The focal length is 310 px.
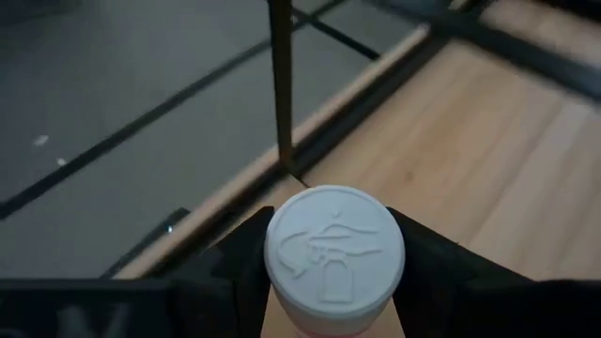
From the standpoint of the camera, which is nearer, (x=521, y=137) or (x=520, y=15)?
(x=521, y=137)

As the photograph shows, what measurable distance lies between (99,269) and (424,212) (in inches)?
46.92

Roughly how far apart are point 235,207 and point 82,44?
6.660ft

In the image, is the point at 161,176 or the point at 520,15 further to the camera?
the point at 161,176

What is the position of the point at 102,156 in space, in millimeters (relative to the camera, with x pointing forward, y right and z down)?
(1297, -859, -67)

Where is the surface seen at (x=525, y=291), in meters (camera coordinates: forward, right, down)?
(0.046, 0.034, 0.018)

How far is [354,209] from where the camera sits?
0.281 ft

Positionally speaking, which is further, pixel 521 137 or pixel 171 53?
pixel 171 53

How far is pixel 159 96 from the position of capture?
1479mm

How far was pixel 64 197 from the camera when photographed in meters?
1.20

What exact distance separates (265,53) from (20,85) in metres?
1.24

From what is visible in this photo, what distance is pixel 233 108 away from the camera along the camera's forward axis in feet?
4.73

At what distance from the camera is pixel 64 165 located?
4.166 feet

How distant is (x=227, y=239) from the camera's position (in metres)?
0.08

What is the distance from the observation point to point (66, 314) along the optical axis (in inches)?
1.33

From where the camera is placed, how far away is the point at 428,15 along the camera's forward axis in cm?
7.1

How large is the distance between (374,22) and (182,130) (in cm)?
126.5

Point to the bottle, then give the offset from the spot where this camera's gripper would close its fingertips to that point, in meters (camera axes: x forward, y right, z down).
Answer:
[334,255], offset (-0.031, -0.002, 0.003)
